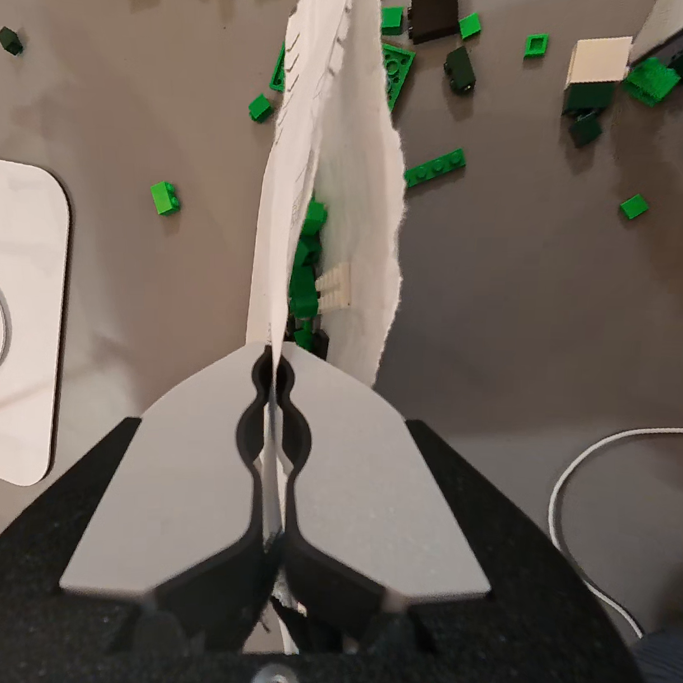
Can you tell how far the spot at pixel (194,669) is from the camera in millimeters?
46
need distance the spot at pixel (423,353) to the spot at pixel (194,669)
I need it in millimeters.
214
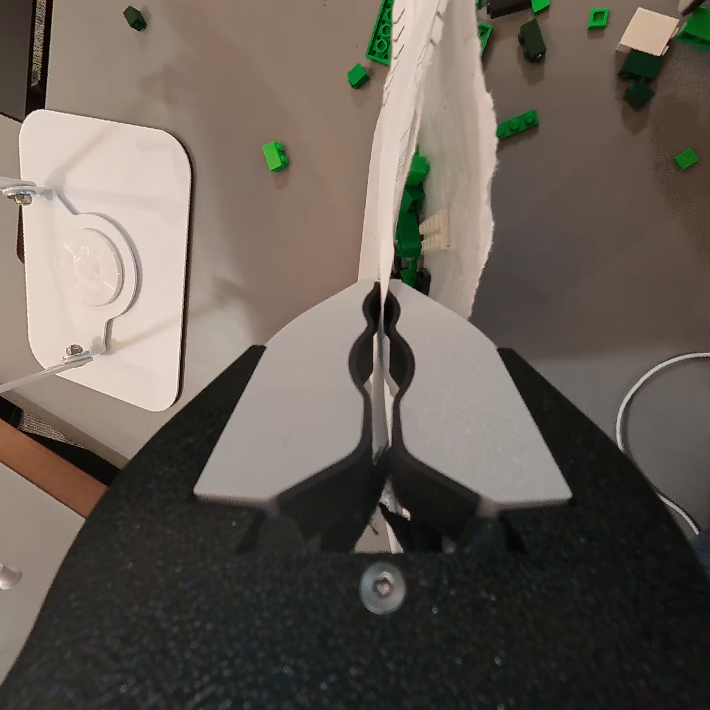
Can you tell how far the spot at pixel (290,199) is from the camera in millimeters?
261
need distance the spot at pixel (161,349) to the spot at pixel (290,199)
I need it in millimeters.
169
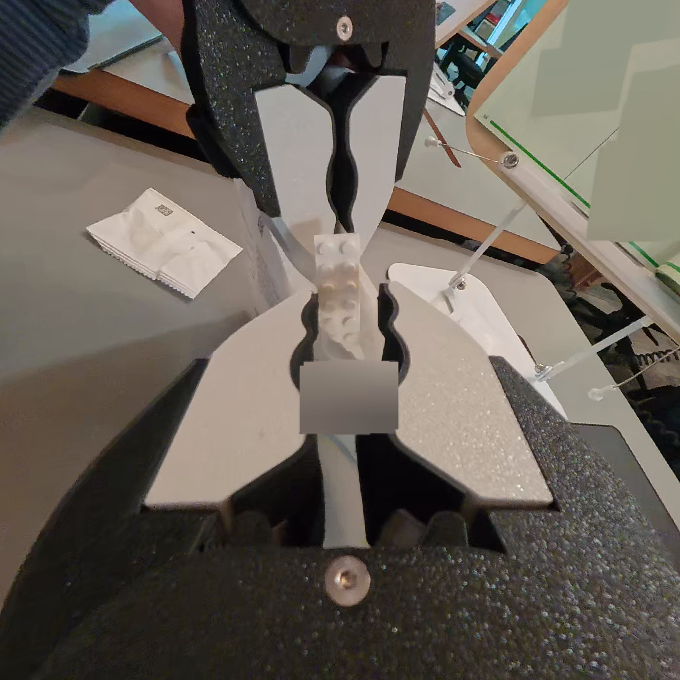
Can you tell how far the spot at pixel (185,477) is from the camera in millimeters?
69
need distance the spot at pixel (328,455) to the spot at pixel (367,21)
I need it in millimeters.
236
